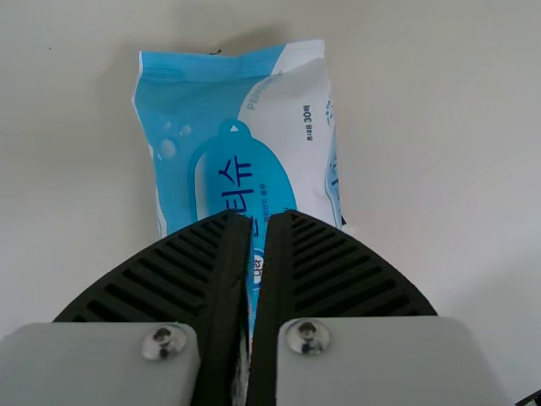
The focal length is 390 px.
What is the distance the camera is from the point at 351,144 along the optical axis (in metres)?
0.199

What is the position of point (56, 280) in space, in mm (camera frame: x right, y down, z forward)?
(-120, 43, 222)

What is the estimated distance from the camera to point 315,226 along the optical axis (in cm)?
11.3

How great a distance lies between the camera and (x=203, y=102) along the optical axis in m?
0.148

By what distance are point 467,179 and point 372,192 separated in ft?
0.171

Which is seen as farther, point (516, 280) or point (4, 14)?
point (516, 280)

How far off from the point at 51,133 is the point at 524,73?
9.67 inches

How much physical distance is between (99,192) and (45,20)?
8.8cm

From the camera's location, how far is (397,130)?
7.75 inches

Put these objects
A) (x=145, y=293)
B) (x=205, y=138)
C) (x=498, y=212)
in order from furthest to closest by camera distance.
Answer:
1. (x=498, y=212)
2. (x=205, y=138)
3. (x=145, y=293)

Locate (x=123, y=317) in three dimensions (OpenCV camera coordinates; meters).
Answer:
(-0.030, 0.023, 0.080)

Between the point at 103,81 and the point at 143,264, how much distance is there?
135 mm

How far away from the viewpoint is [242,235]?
0.109m

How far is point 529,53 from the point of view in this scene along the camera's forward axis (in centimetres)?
18.4

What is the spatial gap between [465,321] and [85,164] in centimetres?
23.2

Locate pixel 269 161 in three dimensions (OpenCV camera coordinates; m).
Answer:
(0.000, -0.016, 0.144)

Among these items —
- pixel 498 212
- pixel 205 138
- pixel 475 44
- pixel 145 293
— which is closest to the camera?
pixel 145 293

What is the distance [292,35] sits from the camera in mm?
185

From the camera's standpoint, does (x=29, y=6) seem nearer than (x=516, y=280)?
Yes

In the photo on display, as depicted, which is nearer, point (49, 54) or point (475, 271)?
point (49, 54)

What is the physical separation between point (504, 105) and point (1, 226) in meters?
0.276

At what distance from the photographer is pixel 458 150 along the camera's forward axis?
0.199 meters

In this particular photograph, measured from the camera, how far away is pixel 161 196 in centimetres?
15.5
